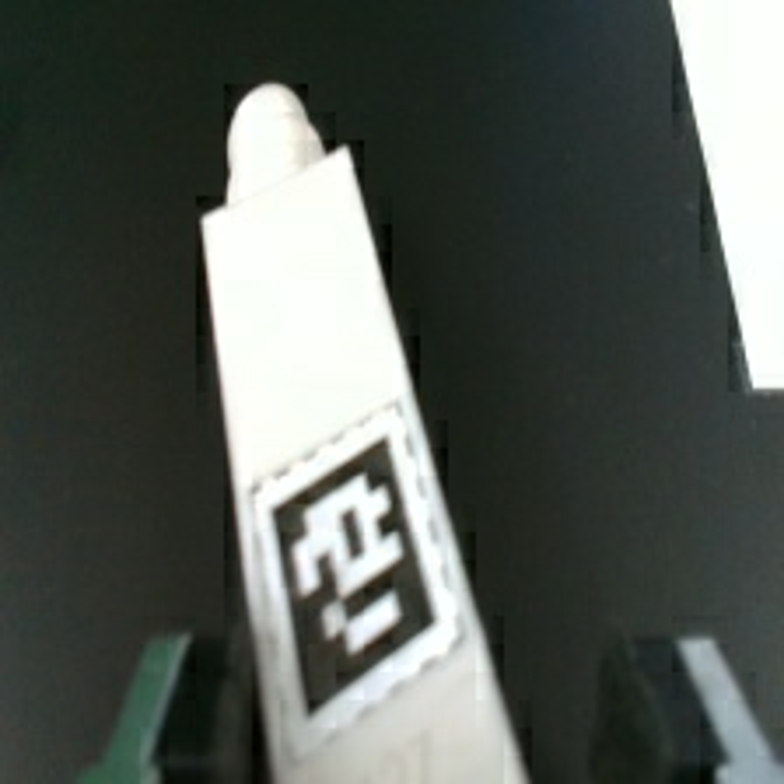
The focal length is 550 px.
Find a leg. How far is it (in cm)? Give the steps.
Pixel: (334, 386)
Edges: (231, 480), (420, 426)
Size in the image = √((420 − 231)² + (480 − 426)²) = 197 px
Real size ≈ 3.1 cm
Depth = focal length × real size ÷ size in the image = 550 × 3.1 ÷ 197 = 8.7 cm
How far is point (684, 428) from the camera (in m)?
0.121
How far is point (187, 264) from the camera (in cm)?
15.0
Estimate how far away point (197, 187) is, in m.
0.159
